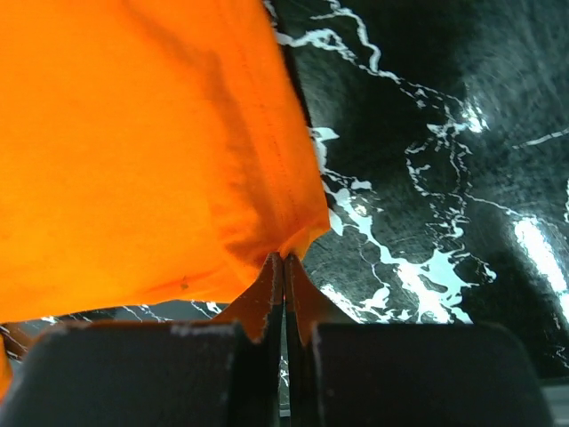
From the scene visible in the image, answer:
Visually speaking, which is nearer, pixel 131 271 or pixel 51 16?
pixel 51 16

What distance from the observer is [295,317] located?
83 millimetres

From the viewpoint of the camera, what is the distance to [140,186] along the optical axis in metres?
0.164

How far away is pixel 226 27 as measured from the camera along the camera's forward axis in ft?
0.383

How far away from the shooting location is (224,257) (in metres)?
0.175

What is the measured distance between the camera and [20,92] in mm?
147

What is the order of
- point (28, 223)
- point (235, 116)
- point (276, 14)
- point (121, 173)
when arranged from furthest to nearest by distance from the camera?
point (28, 223)
point (121, 173)
point (235, 116)
point (276, 14)

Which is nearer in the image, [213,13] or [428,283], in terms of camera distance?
[213,13]

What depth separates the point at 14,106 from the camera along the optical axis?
151mm

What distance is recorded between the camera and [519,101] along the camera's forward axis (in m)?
0.109

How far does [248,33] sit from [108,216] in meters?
0.119

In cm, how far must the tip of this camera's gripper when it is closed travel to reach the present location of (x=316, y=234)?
2.0

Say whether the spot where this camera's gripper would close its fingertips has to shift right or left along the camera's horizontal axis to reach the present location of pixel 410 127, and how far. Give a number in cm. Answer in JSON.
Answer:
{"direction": "right", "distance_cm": 4.5}

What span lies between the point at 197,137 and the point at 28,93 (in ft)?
0.252

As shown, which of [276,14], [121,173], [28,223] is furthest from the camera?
[28,223]

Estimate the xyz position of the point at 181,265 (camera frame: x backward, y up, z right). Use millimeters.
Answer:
(-187, -26, -57)

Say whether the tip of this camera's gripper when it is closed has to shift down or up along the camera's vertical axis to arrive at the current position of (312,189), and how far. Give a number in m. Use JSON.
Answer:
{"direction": "up", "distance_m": 0.031}

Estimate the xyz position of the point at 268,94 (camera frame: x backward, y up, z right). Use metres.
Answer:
(-0.126, 0.044, -0.007)

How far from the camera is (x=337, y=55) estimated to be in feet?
0.378

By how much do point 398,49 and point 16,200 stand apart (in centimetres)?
20.4

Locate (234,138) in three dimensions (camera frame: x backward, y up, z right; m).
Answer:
(-0.139, 0.032, -0.022)

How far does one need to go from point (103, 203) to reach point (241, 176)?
3.13 inches

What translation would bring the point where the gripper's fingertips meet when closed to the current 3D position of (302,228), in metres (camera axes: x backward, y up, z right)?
(-0.006, 0.015, 0.008)

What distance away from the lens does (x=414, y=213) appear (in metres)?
0.144

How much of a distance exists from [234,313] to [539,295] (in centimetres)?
14.1

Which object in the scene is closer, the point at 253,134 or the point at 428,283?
the point at 253,134

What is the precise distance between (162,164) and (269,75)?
0.064 m
